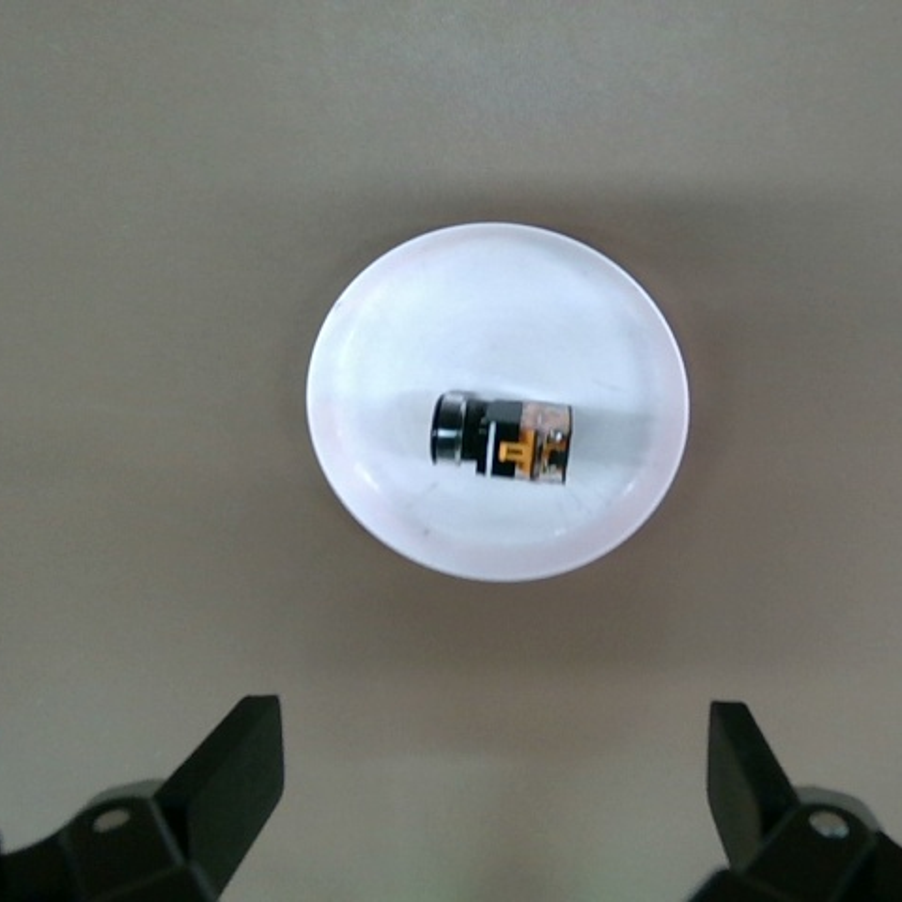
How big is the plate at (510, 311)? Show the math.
Real size ≈ 18.6 cm
Edge pixels: (307, 402), (686, 402)
Size in pixels = 686 − 307 = 379 px
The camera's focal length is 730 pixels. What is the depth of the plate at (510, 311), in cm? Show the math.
Distance = focal length × real size / size in pixels = 730 × 18.6 / 379 = 35.8 cm
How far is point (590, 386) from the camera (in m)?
0.36
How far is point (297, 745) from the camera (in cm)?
46.1
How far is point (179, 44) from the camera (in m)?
0.31
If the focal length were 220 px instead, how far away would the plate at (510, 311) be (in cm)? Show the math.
Distance = focal length × real size / size in pixels = 220 × 18.6 / 379 = 10.8 cm
